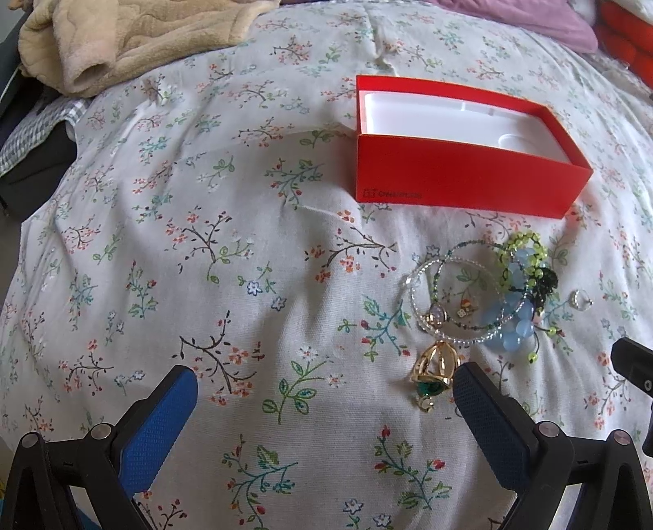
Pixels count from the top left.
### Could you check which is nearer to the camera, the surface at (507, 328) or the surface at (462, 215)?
The surface at (507, 328).

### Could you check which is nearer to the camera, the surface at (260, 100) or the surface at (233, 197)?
The surface at (233, 197).

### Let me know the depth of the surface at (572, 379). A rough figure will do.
13 centimeters.

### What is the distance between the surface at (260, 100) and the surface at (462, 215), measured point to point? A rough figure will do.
24 centimeters.

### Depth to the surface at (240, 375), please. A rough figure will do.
16 centimeters.

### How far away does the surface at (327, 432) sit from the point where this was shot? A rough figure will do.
14 centimeters.

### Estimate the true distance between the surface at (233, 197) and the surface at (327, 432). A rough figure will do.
18 centimeters.

